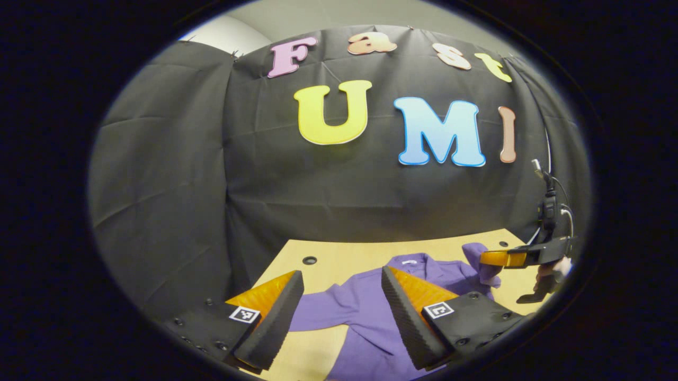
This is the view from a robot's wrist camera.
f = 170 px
### What's the depth of the point at (394,236) in this frame, in centimetres?
72.5 cm.

### 20 cm — is the point at (311,290) closer than that to the camera? (Y/N)
N.

### Need the camera-distance difference: the point at (264,181) minus the point at (404,316). [centimetres]
78.9 cm.

### From the camera's viewpoint, is the point at (341,287) closer in than the point at (438,112)? (Y/N)
Y.

### Estimate depth: the point at (373,164). [centimetres]
69.6 cm.

### Quick check: how far is the point at (438,112) from the point at (341,287), in centimetres?
85.3 cm.

### Can you measure the point at (404,316) to the point at (311,290), in centimetres?
49.9 cm.

